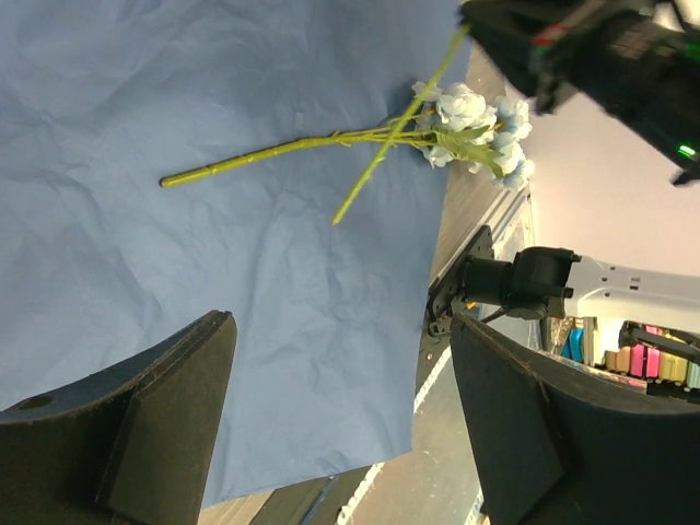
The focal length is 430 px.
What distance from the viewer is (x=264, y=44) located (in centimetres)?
31.4

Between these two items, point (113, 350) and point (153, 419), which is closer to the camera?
point (153, 419)

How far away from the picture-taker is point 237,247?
12.46 inches

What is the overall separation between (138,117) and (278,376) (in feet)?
0.72

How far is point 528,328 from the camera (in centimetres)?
89.9

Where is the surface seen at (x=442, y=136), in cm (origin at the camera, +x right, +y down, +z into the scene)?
(9.6, -13.5, 44.9)

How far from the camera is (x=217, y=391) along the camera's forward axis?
12.6 centimetres

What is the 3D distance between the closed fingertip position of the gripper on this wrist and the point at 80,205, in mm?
173

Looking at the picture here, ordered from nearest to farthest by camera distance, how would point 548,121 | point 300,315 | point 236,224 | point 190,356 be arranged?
point 190,356
point 236,224
point 300,315
point 548,121

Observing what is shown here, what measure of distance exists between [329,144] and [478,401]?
306 mm

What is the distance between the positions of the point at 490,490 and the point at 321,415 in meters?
0.31

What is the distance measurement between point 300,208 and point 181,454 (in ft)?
0.91

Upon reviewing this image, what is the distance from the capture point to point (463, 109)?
17.09 inches

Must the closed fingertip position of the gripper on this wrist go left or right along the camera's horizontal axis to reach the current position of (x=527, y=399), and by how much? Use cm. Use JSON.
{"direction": "right", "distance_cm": 3.8}

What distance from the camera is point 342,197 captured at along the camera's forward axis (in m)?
0.40

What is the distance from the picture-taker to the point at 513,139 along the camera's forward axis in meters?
0.52

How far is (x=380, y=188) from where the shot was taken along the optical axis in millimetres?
445

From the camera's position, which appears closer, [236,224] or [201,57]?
[201,57]

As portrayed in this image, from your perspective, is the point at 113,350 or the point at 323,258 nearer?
the point at 113,350

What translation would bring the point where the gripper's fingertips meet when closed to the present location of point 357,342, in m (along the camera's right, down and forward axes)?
(0.010, 0.061, 0.289)

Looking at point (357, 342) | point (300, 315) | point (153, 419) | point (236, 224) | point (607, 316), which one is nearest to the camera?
point (153, 419)

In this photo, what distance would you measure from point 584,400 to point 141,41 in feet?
0.93

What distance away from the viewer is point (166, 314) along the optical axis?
0.28m

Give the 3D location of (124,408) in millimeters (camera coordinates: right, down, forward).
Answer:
(-40, 25, 75)

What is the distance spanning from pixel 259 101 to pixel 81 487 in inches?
11.73

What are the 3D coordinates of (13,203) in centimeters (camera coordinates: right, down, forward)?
(-16.5, -3.0, 20.7)

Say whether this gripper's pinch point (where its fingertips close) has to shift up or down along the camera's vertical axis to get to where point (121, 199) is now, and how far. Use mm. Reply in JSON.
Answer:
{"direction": "up", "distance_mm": 56}
